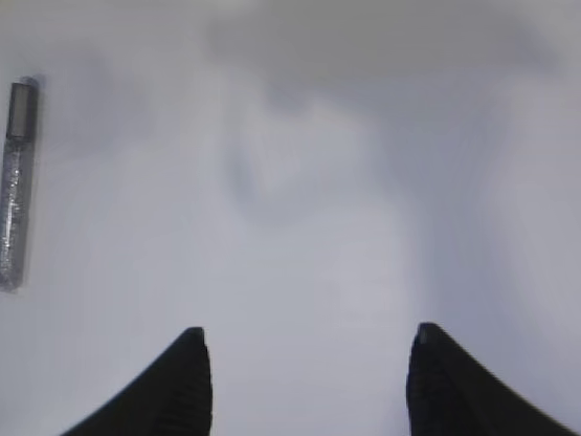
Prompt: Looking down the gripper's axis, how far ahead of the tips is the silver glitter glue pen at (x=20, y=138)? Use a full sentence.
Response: Depth-wise, along the approach, the silver glitter glue pen lies in front of the fingers by 20.5 cm.

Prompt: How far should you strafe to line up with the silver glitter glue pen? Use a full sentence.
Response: Laterally, the silver glitter glue pen lies away from the gripper tips by 16.5 cm to the left.

